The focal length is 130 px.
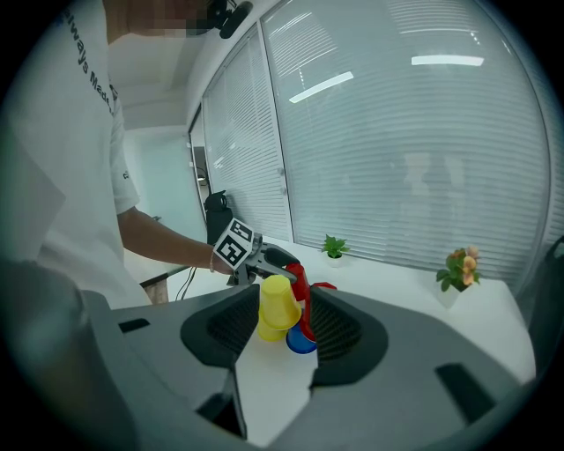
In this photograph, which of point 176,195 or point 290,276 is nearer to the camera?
point 290,276

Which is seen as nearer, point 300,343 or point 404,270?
point 300,343

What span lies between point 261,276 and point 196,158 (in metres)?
2.444

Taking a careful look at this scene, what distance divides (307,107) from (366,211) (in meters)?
0.477

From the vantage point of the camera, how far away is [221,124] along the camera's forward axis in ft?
2.956

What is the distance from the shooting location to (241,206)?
3.347 feet

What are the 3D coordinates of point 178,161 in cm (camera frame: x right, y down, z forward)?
(-167.3, -101.4, 167.7)

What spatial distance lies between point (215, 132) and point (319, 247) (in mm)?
1305

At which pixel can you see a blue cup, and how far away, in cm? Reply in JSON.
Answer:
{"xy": [301, 344], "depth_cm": 19.3}

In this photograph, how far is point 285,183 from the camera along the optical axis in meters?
0.613

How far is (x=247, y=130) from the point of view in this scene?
2.361 feet

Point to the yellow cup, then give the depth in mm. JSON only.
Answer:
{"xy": [277, 306], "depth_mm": 186}

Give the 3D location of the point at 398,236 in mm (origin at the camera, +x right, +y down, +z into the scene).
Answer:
(389, 37, 371)

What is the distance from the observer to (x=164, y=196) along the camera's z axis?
1.604 metres

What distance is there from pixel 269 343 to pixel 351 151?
1.959 ft

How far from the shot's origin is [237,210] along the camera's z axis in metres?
1.081

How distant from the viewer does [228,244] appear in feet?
0.816

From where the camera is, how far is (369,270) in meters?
0.385

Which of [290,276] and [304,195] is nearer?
[290,276]
